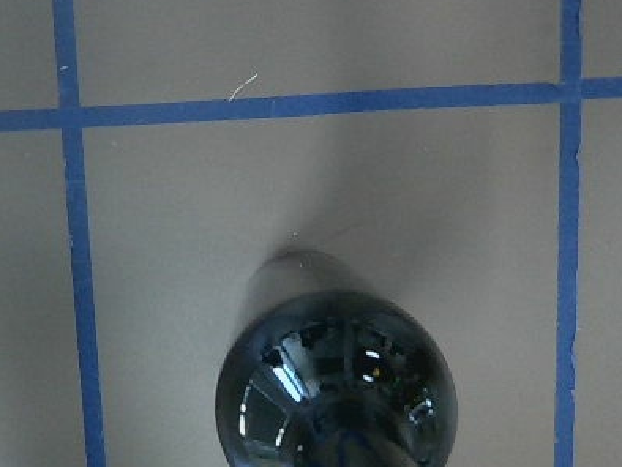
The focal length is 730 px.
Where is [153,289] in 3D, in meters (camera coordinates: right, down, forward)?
(-0.079, 0.028, 0.360)

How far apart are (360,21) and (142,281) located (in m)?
0.165

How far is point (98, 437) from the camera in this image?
1.198ft

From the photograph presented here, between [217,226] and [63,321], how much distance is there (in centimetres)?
9.2

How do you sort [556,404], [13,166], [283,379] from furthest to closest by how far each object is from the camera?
[556,404] → [13,166] → [283,379]

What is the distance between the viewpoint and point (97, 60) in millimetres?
350

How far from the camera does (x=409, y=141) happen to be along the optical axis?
361 millimetres

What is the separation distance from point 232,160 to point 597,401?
0.221 m

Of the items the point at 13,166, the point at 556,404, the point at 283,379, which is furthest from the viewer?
the point at 556,404

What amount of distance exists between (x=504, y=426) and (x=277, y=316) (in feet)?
0.681

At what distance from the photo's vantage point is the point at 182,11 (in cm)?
35.0

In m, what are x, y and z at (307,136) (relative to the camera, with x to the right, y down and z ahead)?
(-0.002, -0.047, 0.358)

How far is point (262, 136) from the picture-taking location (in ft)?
1.172

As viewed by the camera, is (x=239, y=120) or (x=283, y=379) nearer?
(x=283, y=379)

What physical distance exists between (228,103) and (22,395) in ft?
0.594

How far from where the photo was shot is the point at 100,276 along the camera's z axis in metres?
0.358

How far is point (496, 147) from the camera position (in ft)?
1.193

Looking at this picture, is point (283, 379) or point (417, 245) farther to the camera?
point (417, 245)

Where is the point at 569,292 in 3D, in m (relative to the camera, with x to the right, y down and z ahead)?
(0.128, 0.030, 0.371)

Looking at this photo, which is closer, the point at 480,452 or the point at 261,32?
the point at 261,32

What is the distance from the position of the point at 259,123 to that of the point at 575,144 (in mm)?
153

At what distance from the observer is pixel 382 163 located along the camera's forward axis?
361 mm

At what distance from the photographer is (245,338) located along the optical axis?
216mm
